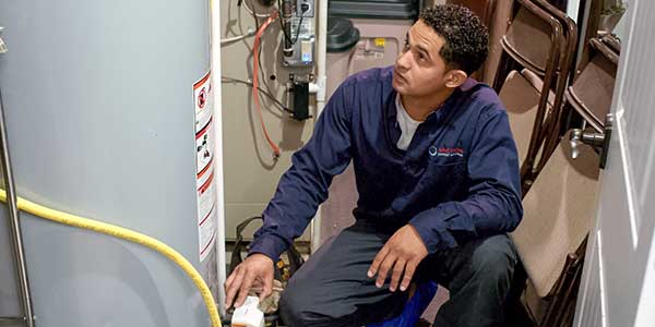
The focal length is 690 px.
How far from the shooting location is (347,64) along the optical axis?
3658 mm

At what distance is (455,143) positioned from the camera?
5.94ft

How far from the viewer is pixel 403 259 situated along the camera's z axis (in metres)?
1.59

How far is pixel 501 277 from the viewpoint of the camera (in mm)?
1693

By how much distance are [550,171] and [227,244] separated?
1.29 m

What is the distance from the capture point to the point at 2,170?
41.0 inches

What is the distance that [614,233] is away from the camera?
1.07 metres

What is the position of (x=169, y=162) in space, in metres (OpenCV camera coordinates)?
(-0.26, 0.00, 1.12)

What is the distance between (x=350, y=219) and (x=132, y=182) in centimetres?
211

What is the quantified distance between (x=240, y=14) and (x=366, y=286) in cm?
106

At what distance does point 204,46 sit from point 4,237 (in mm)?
447

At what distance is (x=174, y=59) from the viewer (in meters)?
1.08

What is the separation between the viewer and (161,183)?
3.68 feet

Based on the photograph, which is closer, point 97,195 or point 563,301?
point 97,195

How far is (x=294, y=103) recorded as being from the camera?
2.44 meters

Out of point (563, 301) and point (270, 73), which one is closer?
point (563, 301)

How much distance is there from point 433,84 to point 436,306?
95 centimetres

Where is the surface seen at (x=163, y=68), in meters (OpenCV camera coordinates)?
(-0.25, -0.15, 1.06)

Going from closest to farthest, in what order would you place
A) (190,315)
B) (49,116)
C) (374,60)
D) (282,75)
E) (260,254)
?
(49,116), (190,315), (260,254), (282,75), (374,60)

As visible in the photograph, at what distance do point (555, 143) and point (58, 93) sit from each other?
5.34 feet

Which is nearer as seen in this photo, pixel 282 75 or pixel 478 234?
pixel 478 234

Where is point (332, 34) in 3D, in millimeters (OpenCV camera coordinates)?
(24, -629, 3348)

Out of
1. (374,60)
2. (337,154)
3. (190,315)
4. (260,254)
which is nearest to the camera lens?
(190,315)
